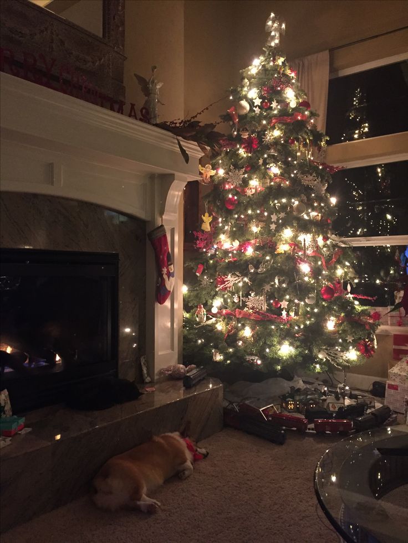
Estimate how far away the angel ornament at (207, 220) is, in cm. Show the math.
Endpoints: (207, 212), (206, 232)
True span ~ 18.4 cm
Span in the image = sqrt((207 - 206)**2 + (232 - 212)**2) = 20 px
Focal length ~ 440 px
Distance from the camera = focal length * true span / span in the image = 440 * 18.4 / 20 = 404.8 cm
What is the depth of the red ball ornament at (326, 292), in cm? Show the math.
Endpoints: (327, 285), (327, 301)
True span ~ 12.8 cm
Span in the image = 301 - 285 = 16 px
Distance from the camera = focal length * true span / span in the image = 440 * 12.8 / 16 = 352.0 cm
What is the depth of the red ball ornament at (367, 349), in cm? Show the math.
Endpoints: (356, 348), (375, 348)
True span ~ 15.6 cm
Span in the image = 375 - 356 = 19 px
Distance from the camera = focal length * true span / span in the image = 440 * 15.6 / 19 = 361.3 cm
